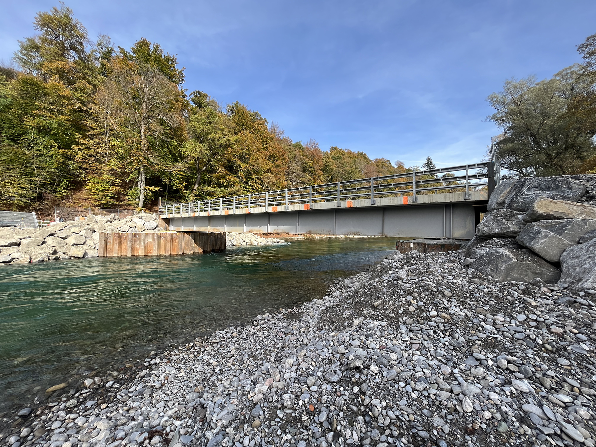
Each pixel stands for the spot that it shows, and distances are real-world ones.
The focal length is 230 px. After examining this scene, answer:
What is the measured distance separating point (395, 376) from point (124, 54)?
5348 centimetres

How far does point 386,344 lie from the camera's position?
12.9 ft

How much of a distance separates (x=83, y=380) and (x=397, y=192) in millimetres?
11332

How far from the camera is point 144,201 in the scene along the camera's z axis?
32.5 metres

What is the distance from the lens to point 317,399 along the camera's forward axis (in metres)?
3.12

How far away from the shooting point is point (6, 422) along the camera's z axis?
3.30 metres

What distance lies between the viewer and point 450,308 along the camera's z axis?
15.0 ft

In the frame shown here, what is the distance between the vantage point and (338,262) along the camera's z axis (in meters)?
17.2

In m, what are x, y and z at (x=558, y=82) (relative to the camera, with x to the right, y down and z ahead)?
(26.66, -14.40, 23.20)

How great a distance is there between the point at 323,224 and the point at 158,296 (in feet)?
27.8

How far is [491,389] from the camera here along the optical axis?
9.32ft

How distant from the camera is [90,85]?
103 ft

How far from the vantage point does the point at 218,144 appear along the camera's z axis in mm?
32750

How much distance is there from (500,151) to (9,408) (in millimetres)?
39994

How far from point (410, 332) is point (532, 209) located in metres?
4.86

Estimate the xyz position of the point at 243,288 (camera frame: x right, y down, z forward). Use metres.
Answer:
(-2.44, 2.92, 10.21)

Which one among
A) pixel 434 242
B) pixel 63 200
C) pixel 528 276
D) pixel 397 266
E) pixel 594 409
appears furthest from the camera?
pixel 63 200

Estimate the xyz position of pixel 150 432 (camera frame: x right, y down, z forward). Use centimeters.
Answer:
(-195, 276, 300)

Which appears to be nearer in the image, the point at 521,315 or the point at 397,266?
the point at 521,315

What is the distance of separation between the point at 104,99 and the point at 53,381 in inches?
1445

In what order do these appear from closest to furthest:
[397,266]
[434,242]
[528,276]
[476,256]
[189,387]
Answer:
[189,387] < [528,276] < [476,256] < [397,266] < [434,242]

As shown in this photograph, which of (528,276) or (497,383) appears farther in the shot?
(528,276)

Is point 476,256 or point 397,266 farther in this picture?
point 397,266
